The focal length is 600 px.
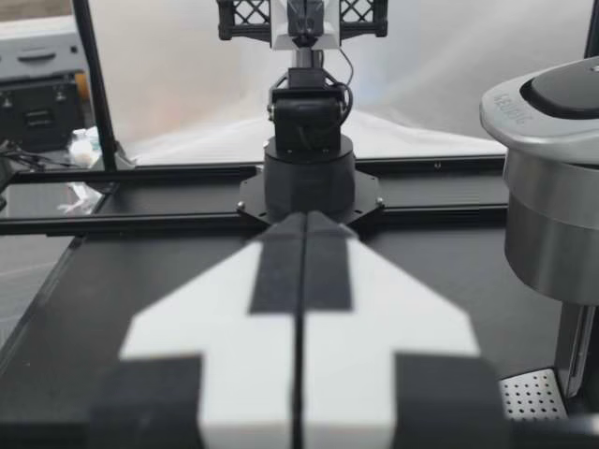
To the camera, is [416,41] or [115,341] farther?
[416,41]

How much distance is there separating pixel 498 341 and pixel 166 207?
1.700ft

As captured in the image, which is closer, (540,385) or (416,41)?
(540,385)

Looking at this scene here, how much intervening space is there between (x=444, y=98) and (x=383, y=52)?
131mm

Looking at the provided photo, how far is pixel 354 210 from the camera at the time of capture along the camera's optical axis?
800mm

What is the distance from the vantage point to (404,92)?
1.04m

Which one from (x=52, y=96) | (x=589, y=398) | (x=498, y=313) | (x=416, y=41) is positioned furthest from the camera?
(x=52, y=96)

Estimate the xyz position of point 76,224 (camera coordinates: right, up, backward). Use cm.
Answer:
(-30.3, 1.3, -81.9)

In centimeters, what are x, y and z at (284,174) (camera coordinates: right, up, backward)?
(-1.5, 7.3, -74.5)

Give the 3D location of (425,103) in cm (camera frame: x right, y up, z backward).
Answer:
(22.4, 22.6, -103.7)

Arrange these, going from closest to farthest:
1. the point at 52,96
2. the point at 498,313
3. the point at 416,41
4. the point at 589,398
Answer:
the point at 589,398 → the point at 498,313 → the point at 416,41 → the point at 52,96

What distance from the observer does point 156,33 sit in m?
0.97

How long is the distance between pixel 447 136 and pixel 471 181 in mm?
148

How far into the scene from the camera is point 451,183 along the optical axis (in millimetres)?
923

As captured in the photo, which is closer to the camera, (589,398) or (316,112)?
(589,398)

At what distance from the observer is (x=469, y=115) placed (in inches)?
40.38

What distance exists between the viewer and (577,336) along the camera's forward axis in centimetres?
44.3

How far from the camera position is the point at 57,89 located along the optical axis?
2518mm

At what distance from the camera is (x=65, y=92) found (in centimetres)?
252.9

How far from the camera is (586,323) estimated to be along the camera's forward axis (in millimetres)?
430

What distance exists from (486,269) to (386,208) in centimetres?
18.3

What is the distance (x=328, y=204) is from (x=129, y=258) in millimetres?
261

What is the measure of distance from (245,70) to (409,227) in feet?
1.38
